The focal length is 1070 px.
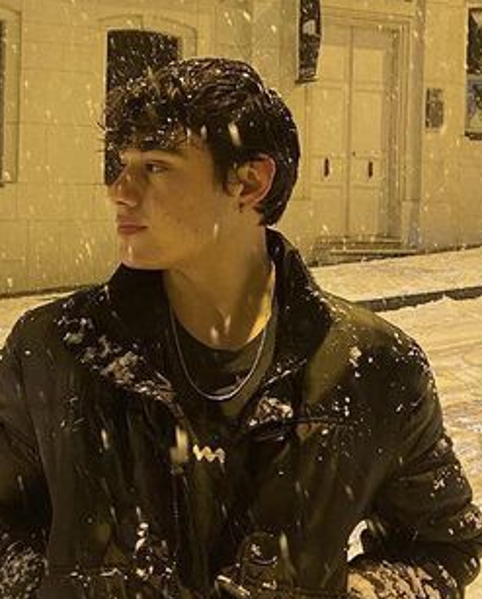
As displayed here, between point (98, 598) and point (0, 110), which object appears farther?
point (0, 110)

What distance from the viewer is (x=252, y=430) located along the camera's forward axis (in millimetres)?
1801

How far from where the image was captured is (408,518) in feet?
6.92

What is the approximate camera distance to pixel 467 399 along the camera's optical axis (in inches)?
355

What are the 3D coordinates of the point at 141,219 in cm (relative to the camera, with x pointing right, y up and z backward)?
(-17, 14, -186)

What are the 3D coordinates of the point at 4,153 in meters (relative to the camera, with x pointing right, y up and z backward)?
(-3.18, 1.96, -14.18)

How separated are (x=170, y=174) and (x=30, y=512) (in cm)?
73

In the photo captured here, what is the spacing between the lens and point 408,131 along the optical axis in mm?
17643

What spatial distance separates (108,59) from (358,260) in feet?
16.7

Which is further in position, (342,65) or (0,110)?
(342,65)

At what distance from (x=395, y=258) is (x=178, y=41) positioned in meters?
4.75

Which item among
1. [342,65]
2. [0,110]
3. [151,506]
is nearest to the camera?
[151,506]

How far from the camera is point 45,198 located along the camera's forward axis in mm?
14543

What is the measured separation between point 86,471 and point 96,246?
13.4 meters

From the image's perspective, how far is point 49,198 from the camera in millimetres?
14570

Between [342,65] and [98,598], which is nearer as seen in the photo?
[98,598]

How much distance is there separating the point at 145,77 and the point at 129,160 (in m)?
0.16

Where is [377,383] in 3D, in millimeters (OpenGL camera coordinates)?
(239, -145, -1941)

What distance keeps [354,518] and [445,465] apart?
0.28 m

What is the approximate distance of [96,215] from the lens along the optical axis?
1501cm

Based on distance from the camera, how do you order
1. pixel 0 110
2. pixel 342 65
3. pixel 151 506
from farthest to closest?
pixel 342 65 > pixel 0 110 > pixel 151 506

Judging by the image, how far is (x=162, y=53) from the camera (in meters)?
15.5

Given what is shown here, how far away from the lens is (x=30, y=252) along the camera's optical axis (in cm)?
1450
